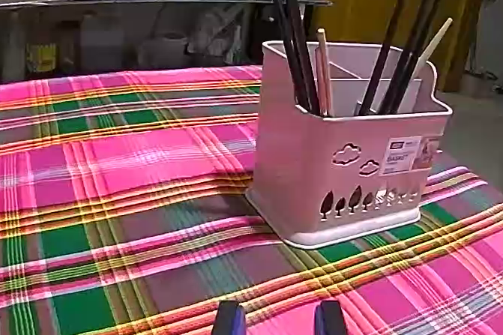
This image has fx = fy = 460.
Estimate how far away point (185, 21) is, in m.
1.658
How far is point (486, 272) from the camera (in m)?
0.373
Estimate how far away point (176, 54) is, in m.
1.636
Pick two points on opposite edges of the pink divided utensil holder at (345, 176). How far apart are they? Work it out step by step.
Real size: about 15.6 cm
Opposite edges: (257, 137), (434, 157)
Size in pixels = sqrt((434 - 257)^2 + (157 - 137)^2) = 178 px
